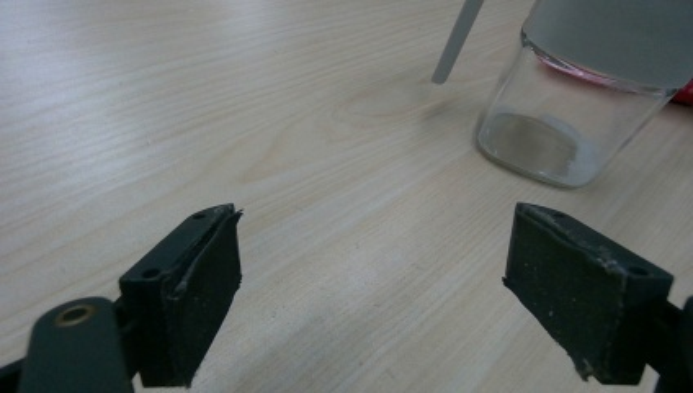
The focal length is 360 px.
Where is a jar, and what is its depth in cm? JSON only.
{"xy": [572, 90], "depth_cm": 17.5}
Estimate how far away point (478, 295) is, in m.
0.154
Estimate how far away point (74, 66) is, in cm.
22.9
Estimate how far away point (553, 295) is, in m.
0.080
